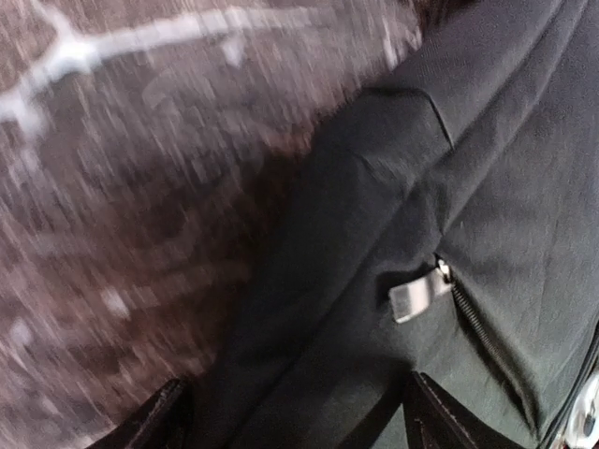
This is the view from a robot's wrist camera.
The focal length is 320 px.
**How far must the jaws travel forward to reach the level of the bag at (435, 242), in mm? Answer in JSON.**
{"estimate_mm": 40}

**Tell me the horizontal and vertical moves to align the end effector with the bag. I need it in mm. Answer in JSON. Count left and up as positive.**
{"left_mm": -53, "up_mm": 34}

